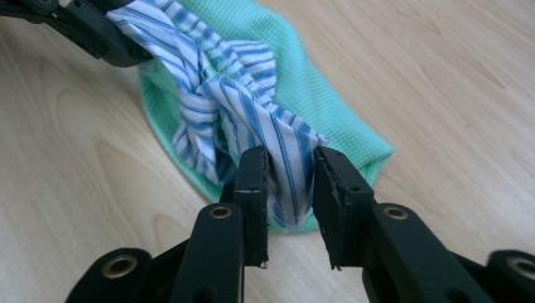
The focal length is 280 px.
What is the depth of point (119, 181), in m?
0.151
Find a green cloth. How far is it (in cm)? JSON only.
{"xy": [240, 19], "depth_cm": 16.6}
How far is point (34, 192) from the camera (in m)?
0.141
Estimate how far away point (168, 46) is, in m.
0.131
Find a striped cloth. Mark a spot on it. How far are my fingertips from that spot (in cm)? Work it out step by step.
Where the fingertips would meet: pixel (288, 167), depth ≈ 11.2 cm
Striped cloth: pixel (227, 90), depth ≈ 9.8 cm
Forward = object depth - fingertip depth = 9.8 - 11.2 = -1.4 cm
Right of the fingertips ≈ -2.3 cm
Down from the fingertips ≈ -2.8 cm
Total distance = √(forward² + right² + down²) = √((-1.4)² + (-2.3)² + (-2.8)²) = 3.9 cm
